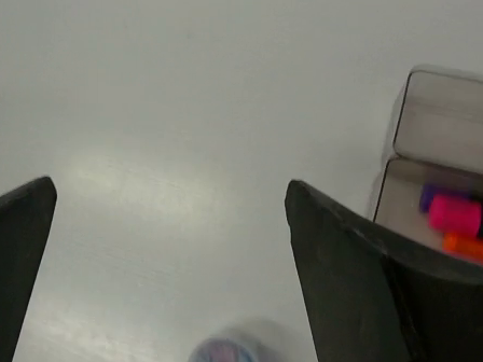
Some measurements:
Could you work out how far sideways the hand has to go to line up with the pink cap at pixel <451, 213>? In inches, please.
right: 8.5 in

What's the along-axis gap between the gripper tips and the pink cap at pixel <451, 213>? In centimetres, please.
8.5 cm

